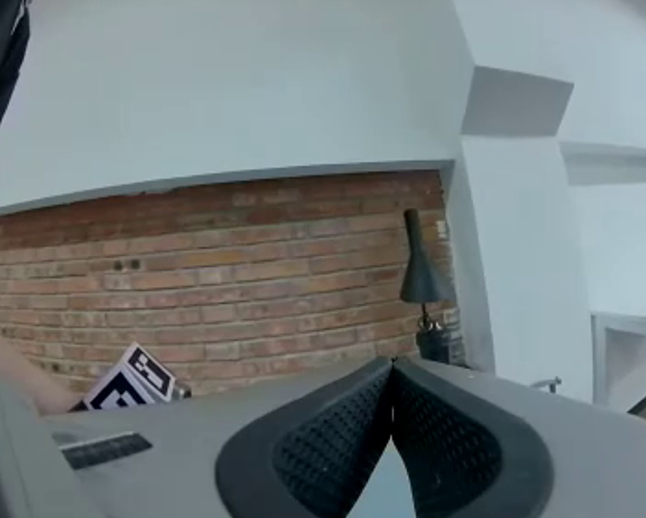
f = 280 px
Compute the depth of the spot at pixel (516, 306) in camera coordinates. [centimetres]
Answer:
About 67.2 cm.
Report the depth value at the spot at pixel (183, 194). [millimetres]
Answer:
About 883 mm.
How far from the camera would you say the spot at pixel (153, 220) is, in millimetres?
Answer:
About 885 mm.
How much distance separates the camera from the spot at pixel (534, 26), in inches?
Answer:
About 20.7 in.
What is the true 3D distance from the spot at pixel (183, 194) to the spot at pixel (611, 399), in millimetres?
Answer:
About 1989 mm.
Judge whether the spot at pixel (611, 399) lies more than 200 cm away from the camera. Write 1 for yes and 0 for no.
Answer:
0
